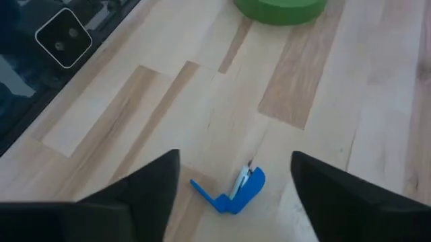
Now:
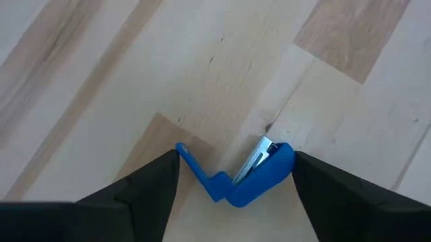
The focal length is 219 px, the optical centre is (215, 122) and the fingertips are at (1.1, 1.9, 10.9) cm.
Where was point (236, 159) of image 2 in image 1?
[231, 184]
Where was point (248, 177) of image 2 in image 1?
[238, 193]
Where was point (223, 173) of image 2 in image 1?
[223, 194]
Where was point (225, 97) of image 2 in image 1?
[220, 147]
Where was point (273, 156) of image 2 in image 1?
[250, 177]
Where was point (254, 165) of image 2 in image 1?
[240, 185]
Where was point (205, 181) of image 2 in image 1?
[213, 201]
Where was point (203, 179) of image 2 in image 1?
[211, 200]
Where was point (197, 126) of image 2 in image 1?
[204, 168]
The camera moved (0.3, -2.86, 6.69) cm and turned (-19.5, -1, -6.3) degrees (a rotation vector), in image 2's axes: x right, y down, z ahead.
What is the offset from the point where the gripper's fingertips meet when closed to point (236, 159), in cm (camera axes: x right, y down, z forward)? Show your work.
In image 1: (231, 184)
Lens distortion: small
Corrected for the turn = (231, 184) rotated by (19.5, 1, 6.3) degrees = (232, 110)
Disparity in y = 110 - 159 = -49 px
Pixels from centre = 110 - 122 = -12 px
Depth = (focal length * move down - pixels from centre * move ahead) / disparity = (219 * (-2.86) - (-12) * 6.69) / (-49) = (-626.34 - (-80.28)) / (-49) = -546.06 / (-49) = 11.1 cm
Right of the camera = (x - centre x) * depth / focal length = (236 - 215) * 11.1 / 219 = 1.1 cm
Down from the camera = (y - centre y) * depth / focal length = (159 - 122) * 11.1 / 219 = 1.9 cm
Offset = (right, down, depth) - fingertips = (1.1, 1.9, 11.1) - (1.1, 1.9, 10.9) = (0.0, 0.0, 0.2) cm
Between the fingers? yes
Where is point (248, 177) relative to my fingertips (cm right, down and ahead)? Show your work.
In image 1: (238, 193)
Lens distortion: small
Corrected for the turn = (238, 193) rotated by (19.5, 1, 6.3) degrees = (237, 118)
Disparity in y = 118 - 177 = -59 px
Pixels from centre = 118 - 122 = -4 px
Depth = (focal length * move down - pixels from centre * move ahead) / disparity = (219 * (-2.86) - (-4) * 6.69) / (-59) = (-626.34 - (-26.76)) / (-59) = -599.58 / (-59) = 10.2 cm
Right of the camera = (x - centre x) * depth / focal length = (248 - 215) * 10.2 / 219 = 1.5 cm
Down from the camera = (y - centre y) * depth / focal length = (177 - 122) * 10.2 / 219 = 2.6 cm
Offset = (right, down, depth) - fingertips = (1.5, 2.6, 10.2) - (1.1, 1.9, 10.9) = (0.4, 0.7, -0.7) cm
Between the fingers? yes
